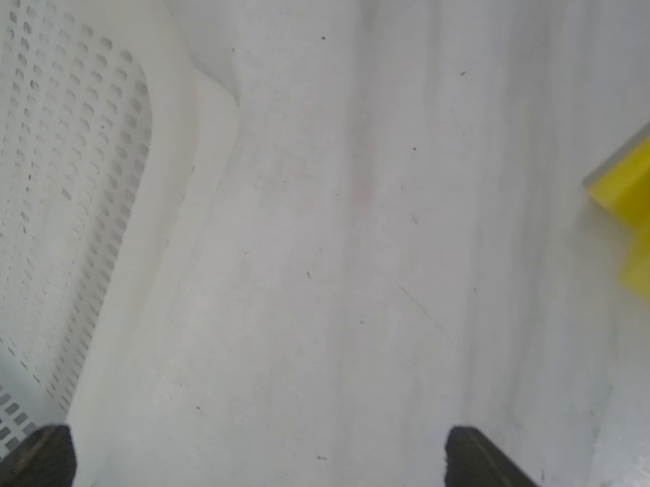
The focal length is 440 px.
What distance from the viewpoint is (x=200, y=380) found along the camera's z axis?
0.873 feet

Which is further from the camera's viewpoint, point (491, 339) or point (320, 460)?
point (320, 460)

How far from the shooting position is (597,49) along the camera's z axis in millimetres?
166

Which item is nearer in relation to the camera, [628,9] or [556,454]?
[628,9]

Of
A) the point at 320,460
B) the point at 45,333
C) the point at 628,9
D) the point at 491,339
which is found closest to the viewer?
the point at 628,9

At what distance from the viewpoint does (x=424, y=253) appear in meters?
0.20

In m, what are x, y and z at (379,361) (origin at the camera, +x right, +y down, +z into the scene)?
(0.024, 0.052, 0.222)

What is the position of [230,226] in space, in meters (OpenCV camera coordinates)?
(-0.053, -0.009, 0.233)

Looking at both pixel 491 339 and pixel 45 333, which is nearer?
pixel 491 339

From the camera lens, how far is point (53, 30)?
0.25 metres

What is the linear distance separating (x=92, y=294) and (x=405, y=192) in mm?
219

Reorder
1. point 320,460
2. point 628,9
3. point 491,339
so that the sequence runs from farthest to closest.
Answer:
point 320,460, point 491,339, point 628,9

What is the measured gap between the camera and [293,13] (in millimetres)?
194

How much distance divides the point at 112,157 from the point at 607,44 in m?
0.24

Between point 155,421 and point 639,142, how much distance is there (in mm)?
291

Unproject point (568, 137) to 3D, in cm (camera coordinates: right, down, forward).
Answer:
(8.8, -3.8, 17.5)

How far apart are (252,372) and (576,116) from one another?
0.19 metres

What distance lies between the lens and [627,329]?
18.6 centimetres

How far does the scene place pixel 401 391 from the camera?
222 millimetres

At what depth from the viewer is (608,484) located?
20.2 cm

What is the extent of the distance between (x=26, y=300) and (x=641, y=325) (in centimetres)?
37.0

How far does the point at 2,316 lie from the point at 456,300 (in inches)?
13.63

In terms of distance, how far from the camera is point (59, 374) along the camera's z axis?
0.32 metres
